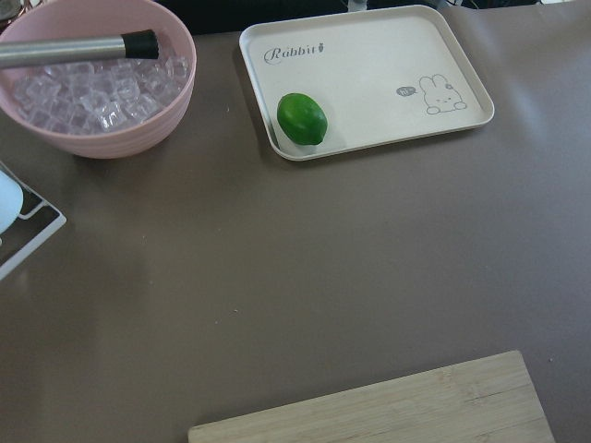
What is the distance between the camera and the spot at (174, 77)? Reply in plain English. The depth of the spot at (174, 77) is 47.0 cm.
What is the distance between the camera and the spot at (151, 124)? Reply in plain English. The depth of the spot at (151, 124) is 41.7 cm.
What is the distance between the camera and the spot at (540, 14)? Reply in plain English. The depth of the spot at (540, 14) is 67.6 cm.
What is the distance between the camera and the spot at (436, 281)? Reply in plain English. The depth of the spot at (436, 281) is 46.9 cm.
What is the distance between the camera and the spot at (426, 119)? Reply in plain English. The depth of the spot at (426, 119) is 56.0 cm.
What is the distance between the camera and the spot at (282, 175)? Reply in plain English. The depth of the spot at (282, 175) is 50.6 cm.
